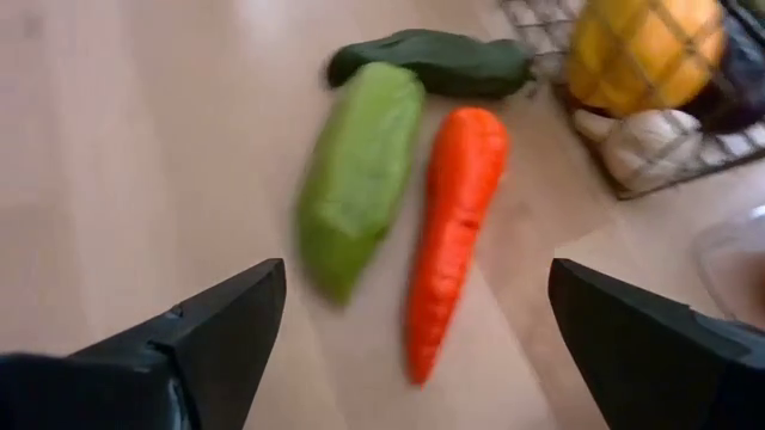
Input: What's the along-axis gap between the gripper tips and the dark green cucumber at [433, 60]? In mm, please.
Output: 150 millimetres.
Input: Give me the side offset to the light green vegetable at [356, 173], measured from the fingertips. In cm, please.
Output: 2.2 centimetres left.
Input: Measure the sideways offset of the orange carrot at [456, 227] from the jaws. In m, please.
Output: 0.026 metres right.
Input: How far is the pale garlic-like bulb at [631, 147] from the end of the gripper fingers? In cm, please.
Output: 19.4 centimetres.
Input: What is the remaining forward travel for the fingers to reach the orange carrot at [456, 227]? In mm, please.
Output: 82 millimetres.
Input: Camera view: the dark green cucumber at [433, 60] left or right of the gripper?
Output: Right.
